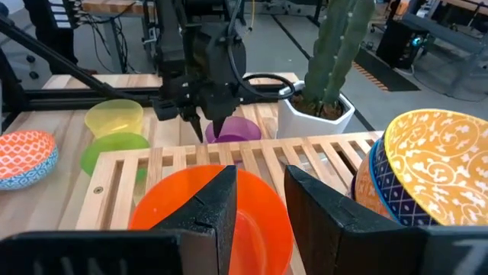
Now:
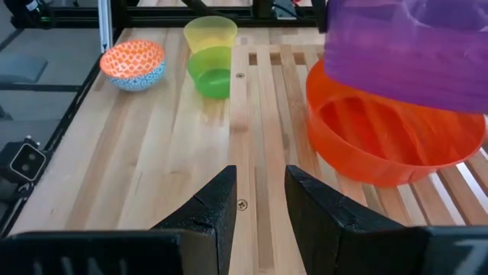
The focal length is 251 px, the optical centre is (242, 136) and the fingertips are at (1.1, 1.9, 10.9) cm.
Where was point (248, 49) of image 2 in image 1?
[116, 155]
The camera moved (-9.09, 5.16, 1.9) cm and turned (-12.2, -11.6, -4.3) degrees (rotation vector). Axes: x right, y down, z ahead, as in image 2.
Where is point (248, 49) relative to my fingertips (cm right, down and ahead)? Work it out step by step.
In image 1: (116, 155)
Lens distortion: small
With the camera's turn undone = (116, 155) rotated by (12.2, 11.6, 4.3) degrees = (175, 95)
Parallax in x = 175 - 248 = -73 px
Pixels from centre = 175 - 242 = -67 px
Depth = (focal length × move right - pixels from centre × move ahead) / parallax = (251 × (-9.09) - (-67) × 1.9) / (-73) = (-2281.59 - (-127.3)) / (-73) = -2154.29 / (-73) = 29.5 cm
Right of the camera = (x - centre x) × depth / focal length = (248 - 242) × 29.5 / 251 = 0.7 cm
Down from the camera = (y - centre y) × depth / focal length = (49 - 136) × 29.5 / 251 = -10.2 cm
From the fingertips = (right, down, depth) - fingertips = (0.7, -10.2, 29.5) - (1.1, 1.9, 10.9) = (-0.4, -12.1, 18.6) cm
Is that point where the fingertips would close? no
